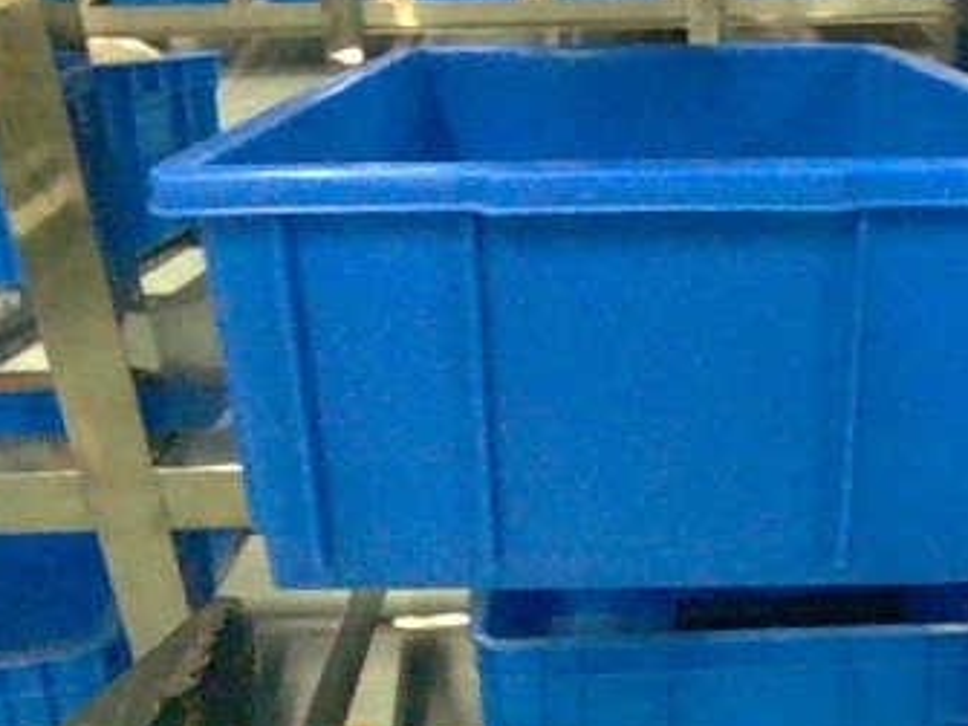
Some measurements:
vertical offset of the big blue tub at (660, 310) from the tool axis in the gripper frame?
Down 4.7 in.
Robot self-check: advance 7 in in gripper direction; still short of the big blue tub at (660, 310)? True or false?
True.
